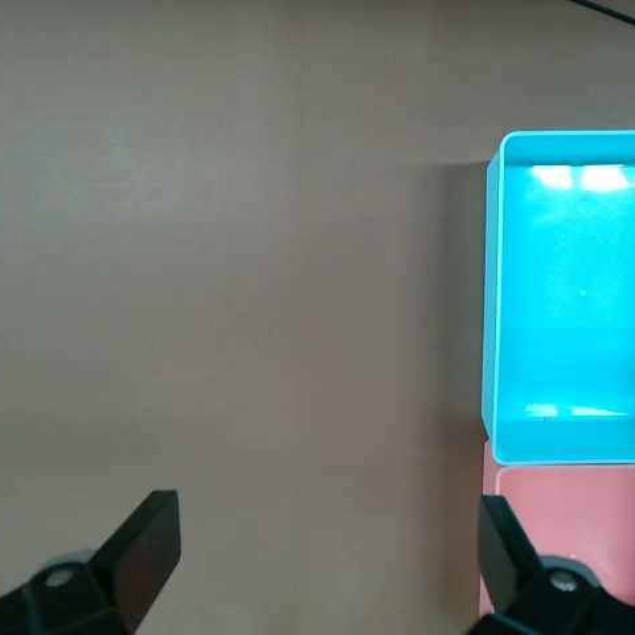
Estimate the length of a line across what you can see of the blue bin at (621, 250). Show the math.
Actual size: about 32.4 cm
Edge pixels: (618, 462), (626, 131)
Apparent size = sqrt((626 - 618)^2 + (462 - 131)^2) = 331 px
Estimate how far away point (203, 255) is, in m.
0.583
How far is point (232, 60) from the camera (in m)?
0.552
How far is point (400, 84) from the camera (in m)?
0.552
